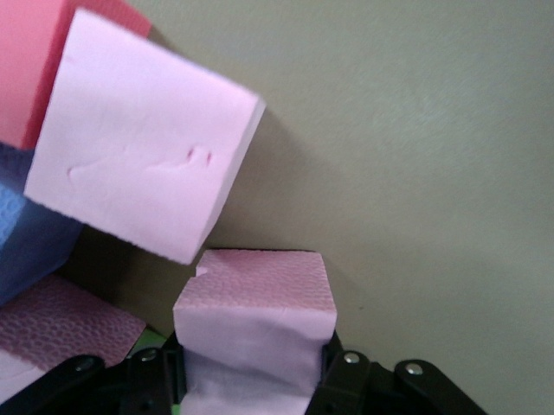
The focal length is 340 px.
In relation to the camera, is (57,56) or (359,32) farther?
(359,32)

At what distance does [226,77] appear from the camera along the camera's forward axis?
15.7 centimetres

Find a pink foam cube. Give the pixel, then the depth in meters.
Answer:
(256, 338), 0.121 meters

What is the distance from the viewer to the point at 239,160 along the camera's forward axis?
0.129 metres

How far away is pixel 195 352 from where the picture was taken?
122 millimetres

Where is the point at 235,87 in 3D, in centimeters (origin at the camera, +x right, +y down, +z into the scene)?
(-1.4, -3.8, 10.3)

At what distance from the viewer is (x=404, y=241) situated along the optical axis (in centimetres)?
17.6

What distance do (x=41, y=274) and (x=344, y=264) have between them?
0.150 meters

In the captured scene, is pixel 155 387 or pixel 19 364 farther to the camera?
pixel 19 364

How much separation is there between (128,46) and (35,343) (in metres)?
0.127

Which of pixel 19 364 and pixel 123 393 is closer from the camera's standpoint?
pixel 123 393

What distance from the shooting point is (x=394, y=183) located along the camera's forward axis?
169mm

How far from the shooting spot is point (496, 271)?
7.10 inches

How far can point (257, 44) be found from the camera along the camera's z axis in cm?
15.4

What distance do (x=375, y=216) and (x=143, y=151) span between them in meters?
0.116

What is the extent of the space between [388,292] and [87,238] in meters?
0.164

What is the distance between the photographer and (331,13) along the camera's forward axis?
5.93 inches

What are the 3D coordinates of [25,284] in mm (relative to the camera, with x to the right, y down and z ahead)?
(-113, 32, 148)
